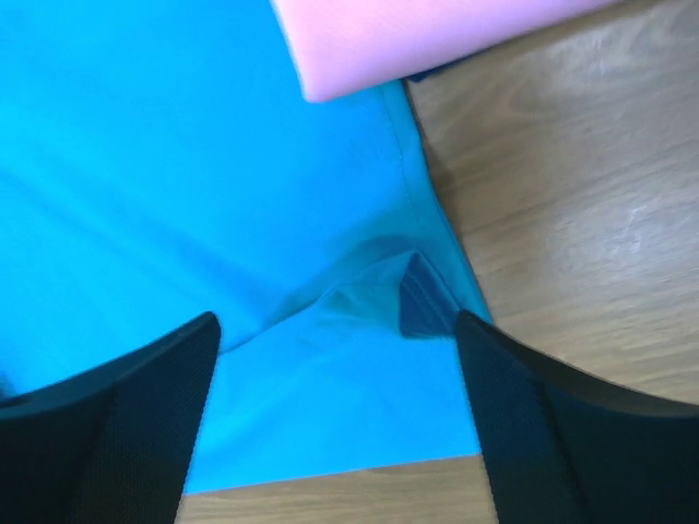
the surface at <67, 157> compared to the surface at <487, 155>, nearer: The surface at <487, 155>.
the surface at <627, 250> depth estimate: 16 cm.
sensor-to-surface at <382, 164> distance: 18 cm.
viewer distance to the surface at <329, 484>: 26 cm.
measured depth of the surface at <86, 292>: 26 cm.
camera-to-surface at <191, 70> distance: 19 cm.
